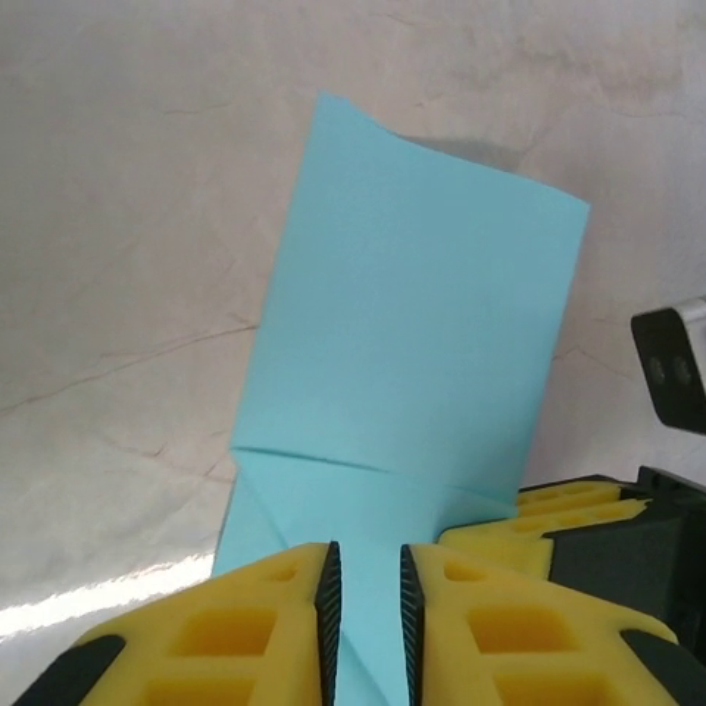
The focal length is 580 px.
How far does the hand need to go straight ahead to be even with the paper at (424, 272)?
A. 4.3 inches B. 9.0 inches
A
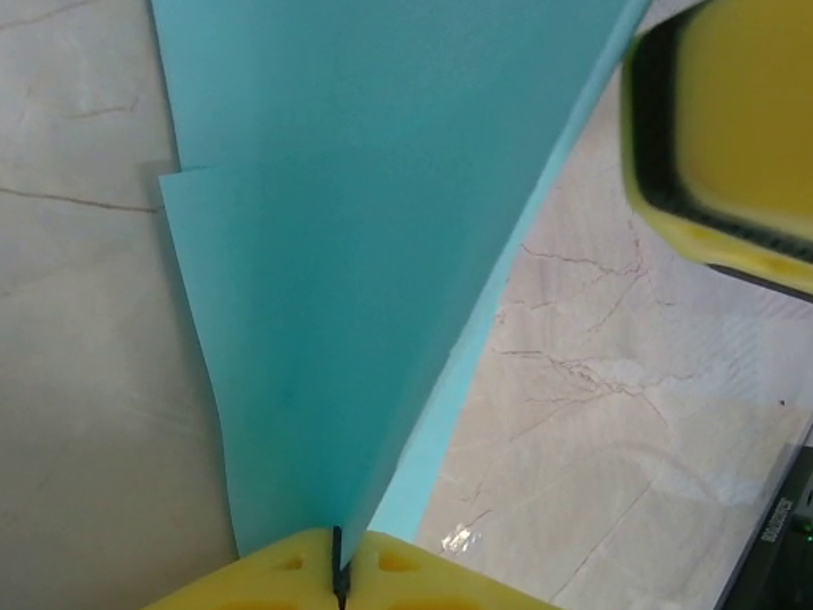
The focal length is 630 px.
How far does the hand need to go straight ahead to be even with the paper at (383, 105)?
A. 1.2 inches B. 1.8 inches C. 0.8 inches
C
